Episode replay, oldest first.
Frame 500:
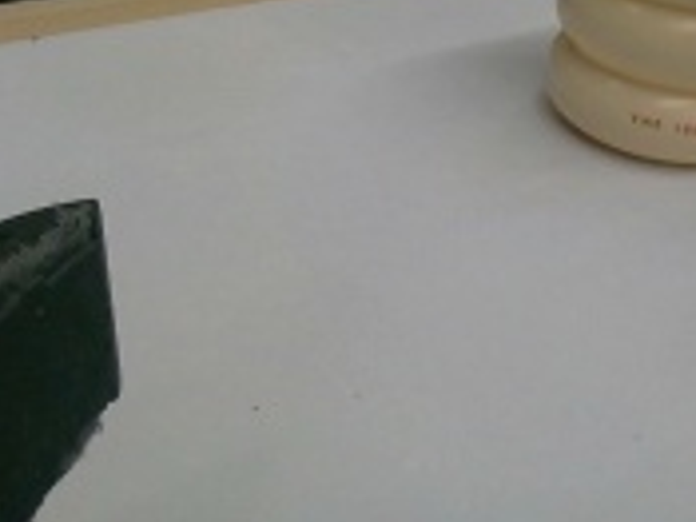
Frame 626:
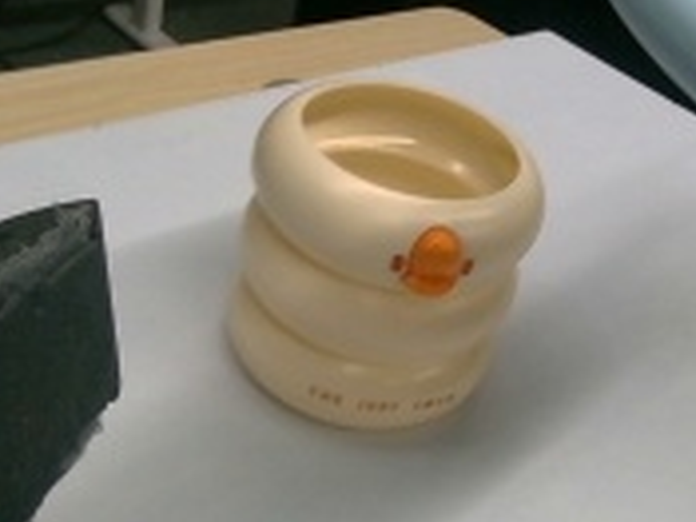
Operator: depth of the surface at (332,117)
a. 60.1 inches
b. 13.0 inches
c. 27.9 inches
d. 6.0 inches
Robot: b
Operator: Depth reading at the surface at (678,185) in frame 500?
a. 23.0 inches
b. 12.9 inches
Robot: b
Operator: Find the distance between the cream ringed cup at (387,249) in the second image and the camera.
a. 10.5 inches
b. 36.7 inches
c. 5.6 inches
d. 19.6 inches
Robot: a
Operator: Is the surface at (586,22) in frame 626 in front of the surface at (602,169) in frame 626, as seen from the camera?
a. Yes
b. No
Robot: b
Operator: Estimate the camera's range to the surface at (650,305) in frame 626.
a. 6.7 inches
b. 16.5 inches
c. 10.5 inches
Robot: b
